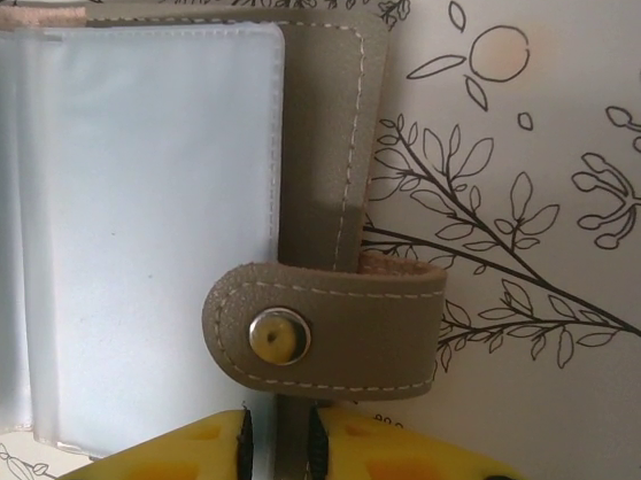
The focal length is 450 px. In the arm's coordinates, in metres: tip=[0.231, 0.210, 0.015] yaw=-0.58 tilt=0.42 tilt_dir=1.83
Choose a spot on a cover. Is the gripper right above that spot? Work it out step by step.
Cover: pixel (360, 122)
Going straight down, the gripper lands at: (282, 428)
Gap right in the picture: about 0.015 m
Gap up in the picture: about 0.060 m
Picture right, in the arm's axes = (cos(yaw), sin(yaw)) = (cos(-0.58), sin(-0.58)) = (0.836, -0.548)
Picture up, in the arm's axes = (-sin(yaw), cos(yaw)) = (0.548, 0.836)
Move = gap right * picture right + gap up * picture up = 0.015 * (0.836, -0.548) + 0.060 * (0.548, 0.836) = (0.045, 0.042) m
Goal = tip + move = (0.231, 0.210) + (0.045, 0.042) = (0.276, 0.252) m
Length of the move = sqrt(0.045^2 + 0.042^2) = 0.062 m
Lined up (within 0.02 m)? 0.062 >= 0.02, so no
